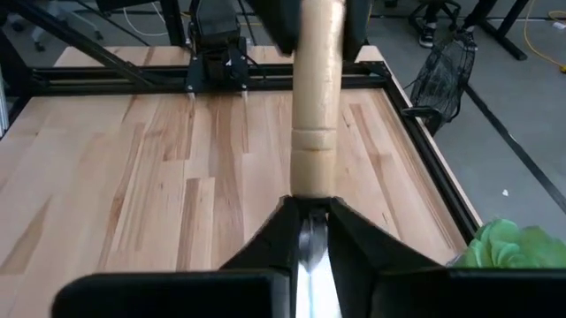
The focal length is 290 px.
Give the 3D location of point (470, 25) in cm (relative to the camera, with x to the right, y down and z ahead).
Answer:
(160.8, -118.4, 250.2)

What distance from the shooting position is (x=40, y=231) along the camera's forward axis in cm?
38.1

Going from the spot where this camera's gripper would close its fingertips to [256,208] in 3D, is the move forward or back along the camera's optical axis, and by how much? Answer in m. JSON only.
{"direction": "forward", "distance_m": 0.318}

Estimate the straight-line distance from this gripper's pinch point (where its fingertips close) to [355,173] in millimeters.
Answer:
388

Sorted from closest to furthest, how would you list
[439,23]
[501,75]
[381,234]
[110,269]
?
[381,234]
[110,269]
[501,75]
[439,23]

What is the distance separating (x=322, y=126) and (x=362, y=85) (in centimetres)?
57.9

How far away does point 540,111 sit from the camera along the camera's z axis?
1.99 metres

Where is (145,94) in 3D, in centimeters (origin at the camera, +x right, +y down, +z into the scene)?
(-28.9, -13.0, 57.6)

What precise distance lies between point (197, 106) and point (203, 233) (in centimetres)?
27.4

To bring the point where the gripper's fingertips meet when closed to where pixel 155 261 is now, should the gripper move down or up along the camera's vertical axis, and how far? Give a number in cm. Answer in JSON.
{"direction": "down", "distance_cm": 11.4}

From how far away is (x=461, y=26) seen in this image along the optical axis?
257.8 centimetres

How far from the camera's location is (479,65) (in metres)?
2.32

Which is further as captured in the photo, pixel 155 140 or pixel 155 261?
pixel 155 140

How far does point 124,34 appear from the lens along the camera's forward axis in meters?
2.22

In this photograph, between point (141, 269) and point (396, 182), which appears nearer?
point (141, 269)

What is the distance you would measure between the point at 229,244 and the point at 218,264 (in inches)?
1.17

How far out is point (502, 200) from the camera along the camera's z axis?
1.49 metres

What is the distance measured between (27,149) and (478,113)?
2297 mm

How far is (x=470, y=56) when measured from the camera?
1499 mm

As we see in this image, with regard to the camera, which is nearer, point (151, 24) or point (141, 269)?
point (141, 269)

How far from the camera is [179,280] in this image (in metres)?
0.03

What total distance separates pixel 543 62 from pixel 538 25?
0.66m

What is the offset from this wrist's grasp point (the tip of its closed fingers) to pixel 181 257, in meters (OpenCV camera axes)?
(-0.150, 0.110, 0.264)

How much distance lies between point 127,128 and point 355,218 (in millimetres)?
534

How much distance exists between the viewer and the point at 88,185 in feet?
1.42

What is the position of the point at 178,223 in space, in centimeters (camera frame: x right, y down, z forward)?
(-15.5, 9.1, 40.3)

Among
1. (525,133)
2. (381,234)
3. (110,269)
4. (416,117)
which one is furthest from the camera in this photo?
(525,133)
